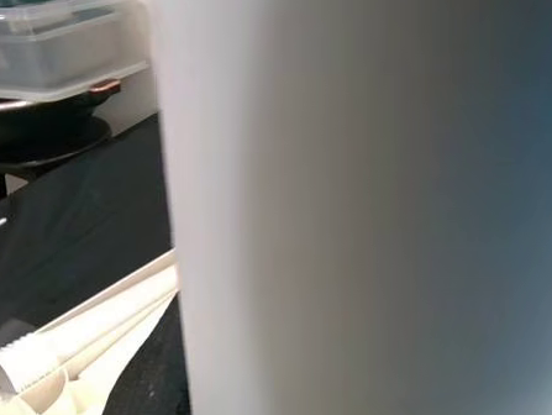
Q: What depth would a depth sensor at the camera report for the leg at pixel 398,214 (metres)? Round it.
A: 0.05
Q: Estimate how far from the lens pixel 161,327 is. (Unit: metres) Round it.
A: 0.08
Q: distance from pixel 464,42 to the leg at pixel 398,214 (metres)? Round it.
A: 0.02
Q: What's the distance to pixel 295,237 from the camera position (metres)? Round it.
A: 0.06
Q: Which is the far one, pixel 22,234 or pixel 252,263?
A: pixel 22,234
